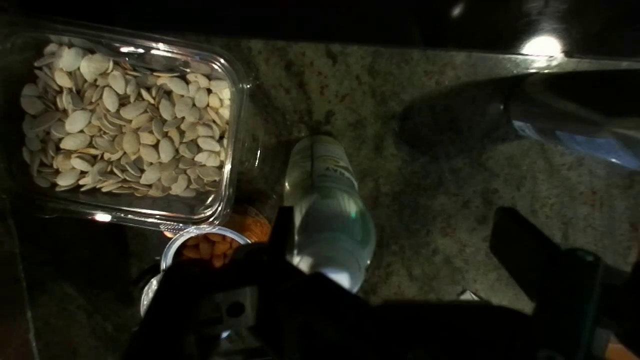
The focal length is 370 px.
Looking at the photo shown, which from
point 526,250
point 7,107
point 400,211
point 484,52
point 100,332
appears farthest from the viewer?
point 100,332

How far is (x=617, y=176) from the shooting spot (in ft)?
1.148

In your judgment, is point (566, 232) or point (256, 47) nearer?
point (256, 47)

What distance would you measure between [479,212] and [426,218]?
52 mm

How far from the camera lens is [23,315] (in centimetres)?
38.5

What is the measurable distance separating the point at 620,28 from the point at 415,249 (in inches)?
10.11

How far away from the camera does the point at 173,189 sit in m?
0.298

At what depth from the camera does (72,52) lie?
26.2cm

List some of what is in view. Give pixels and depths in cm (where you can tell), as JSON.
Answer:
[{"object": "worktop", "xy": [440, 185], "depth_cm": 34.9}, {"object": "clear box", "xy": [235, 105]}, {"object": "bottle", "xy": [330, 215]}]

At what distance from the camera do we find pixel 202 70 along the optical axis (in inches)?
11.40

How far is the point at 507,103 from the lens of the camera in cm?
32.8

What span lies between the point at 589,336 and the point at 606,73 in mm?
233

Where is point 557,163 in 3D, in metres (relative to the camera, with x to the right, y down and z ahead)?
(0.221, -0.017, 0.346)

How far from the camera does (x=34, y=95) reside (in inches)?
10.40

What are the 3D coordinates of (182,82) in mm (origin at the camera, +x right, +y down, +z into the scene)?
(-110, -78, 288)

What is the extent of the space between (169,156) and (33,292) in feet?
0.801

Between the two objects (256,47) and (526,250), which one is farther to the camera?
(256,47)

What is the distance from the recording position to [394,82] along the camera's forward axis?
0.323 m
